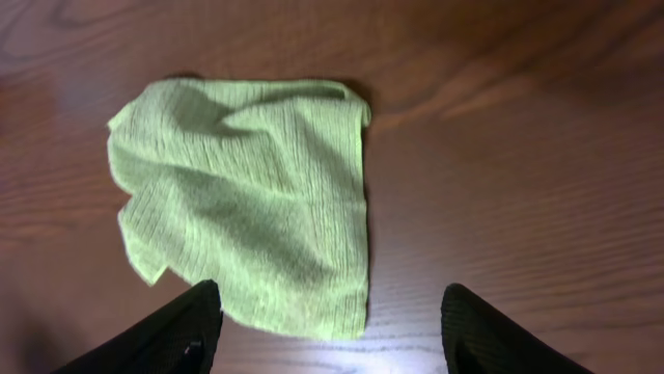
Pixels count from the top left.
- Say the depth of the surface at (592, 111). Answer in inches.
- About 8.6 in
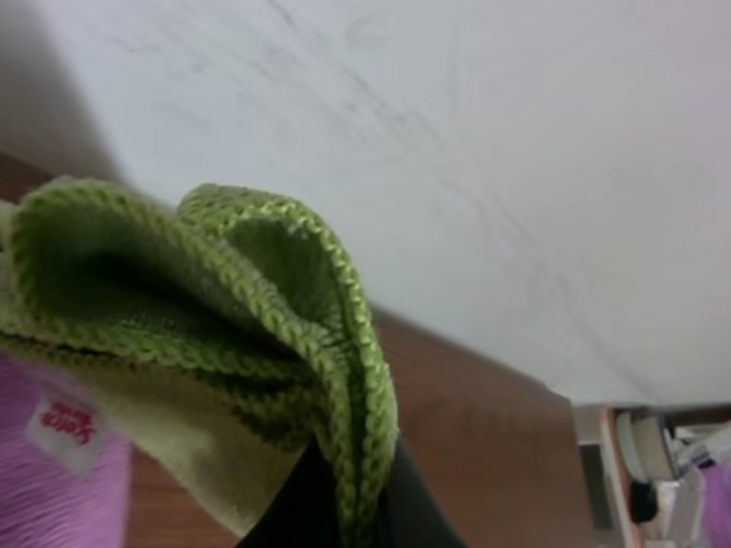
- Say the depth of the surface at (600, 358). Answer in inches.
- About 33.9 in
